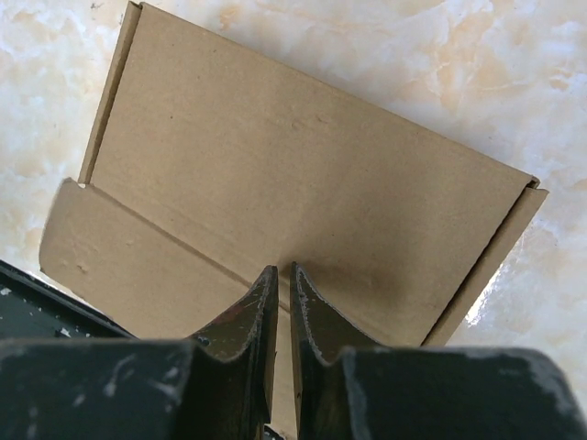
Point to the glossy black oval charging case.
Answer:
I can't answer that: there isn't a glossy black oval charging case in the photo.
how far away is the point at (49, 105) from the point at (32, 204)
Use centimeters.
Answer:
I get 7.3 centimetres.
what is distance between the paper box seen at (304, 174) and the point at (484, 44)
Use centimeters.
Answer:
It comes to 10.6 centimetres.
